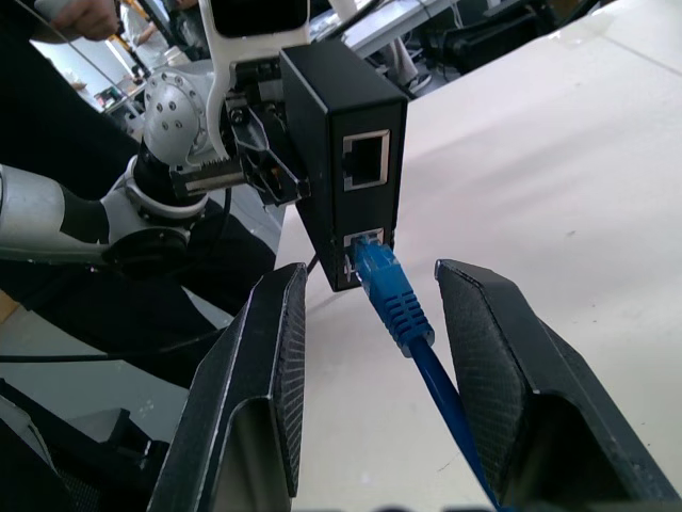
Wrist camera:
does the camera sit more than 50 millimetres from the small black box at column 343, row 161 Yep.
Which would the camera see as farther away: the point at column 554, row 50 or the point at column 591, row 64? The point at column 554, row 50.
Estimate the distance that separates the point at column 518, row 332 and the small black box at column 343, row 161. 59 millimetres.
